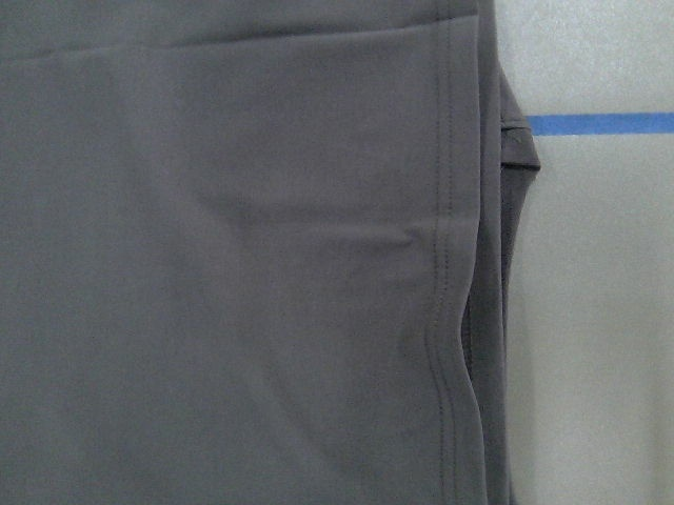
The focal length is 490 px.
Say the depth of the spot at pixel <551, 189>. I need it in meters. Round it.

0.24 m

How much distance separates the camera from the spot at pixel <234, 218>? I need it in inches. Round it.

10 in

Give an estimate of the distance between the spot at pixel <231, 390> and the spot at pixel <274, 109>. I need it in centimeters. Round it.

15 cm

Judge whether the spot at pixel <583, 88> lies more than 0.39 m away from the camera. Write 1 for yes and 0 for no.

0

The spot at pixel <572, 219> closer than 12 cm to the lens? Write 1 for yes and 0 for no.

0

